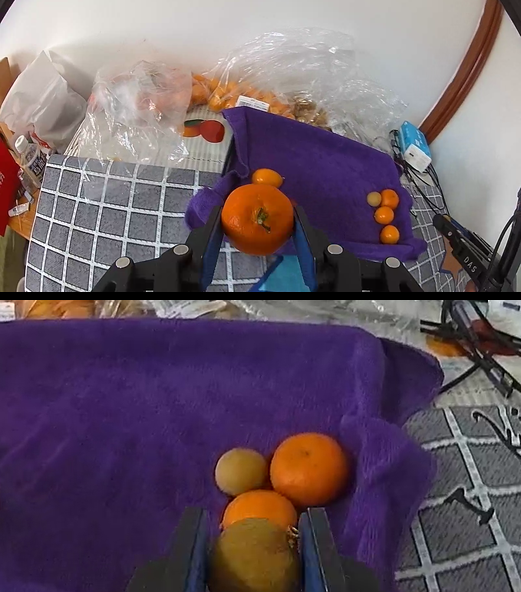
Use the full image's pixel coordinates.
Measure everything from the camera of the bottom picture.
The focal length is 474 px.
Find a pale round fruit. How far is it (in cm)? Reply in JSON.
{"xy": [241, 471], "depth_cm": 24.8}
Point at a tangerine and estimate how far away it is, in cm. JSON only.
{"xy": [309, 467], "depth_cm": 23.7}
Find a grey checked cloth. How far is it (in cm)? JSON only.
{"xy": [513, 494], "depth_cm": 24.3}
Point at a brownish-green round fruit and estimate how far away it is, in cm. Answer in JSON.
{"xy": [254, 571], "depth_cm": 10.3}
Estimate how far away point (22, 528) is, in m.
0.25
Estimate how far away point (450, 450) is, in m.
0.27
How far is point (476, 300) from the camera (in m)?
0.39
